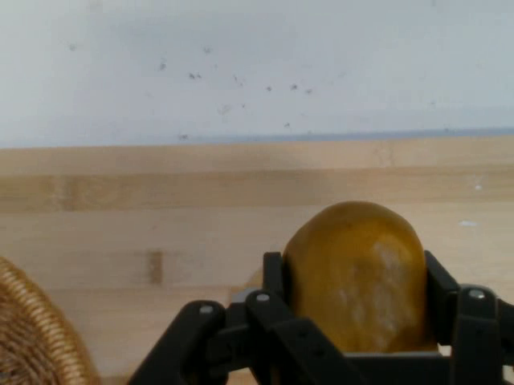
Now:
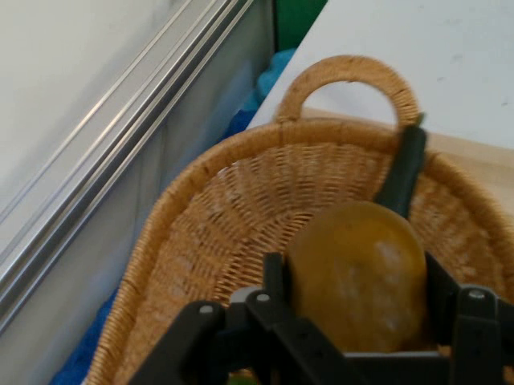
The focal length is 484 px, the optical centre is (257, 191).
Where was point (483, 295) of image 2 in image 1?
on the gripper
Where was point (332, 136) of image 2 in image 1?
out of view
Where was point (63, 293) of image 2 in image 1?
out of view
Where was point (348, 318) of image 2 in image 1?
moved
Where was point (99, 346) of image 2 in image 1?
out of view
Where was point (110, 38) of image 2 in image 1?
out of view
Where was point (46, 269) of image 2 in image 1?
out of view
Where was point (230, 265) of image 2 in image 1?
out of view
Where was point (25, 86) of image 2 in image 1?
out of view
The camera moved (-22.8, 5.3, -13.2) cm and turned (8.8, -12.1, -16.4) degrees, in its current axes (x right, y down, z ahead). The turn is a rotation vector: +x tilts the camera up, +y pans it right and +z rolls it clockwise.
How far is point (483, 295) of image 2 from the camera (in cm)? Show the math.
Same point in image 1: it moves with the camera, so can't triangulate
Depth ≈ 13.6 cm
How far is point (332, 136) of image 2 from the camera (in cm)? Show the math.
Same point in image 1: out of view, so can't triangulate
Depth ≈ 39.5 cm
